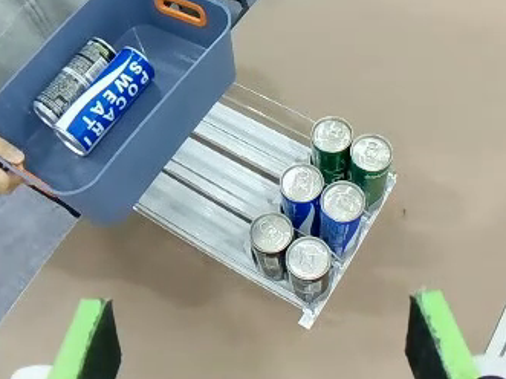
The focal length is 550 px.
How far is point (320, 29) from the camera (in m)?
0.95
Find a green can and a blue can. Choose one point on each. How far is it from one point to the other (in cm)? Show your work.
Green can: at (372, 153), depth ≈ 65.2 cm
Blue can: at (97, 110), depth ≈ 62.5 cm
Difference in the image plane ≈ 33.0 cm
Depth difference = 65.2 − 62.5 = 2.7 cm
Straight-line distance = √(difference in the image plane² + depth difference²) = √(33.0² + 2.7²) = 33.1 cm
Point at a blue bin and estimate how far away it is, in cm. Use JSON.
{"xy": [181, 29], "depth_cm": 71.7}
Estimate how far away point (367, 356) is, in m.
0.66
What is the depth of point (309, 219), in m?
0.66
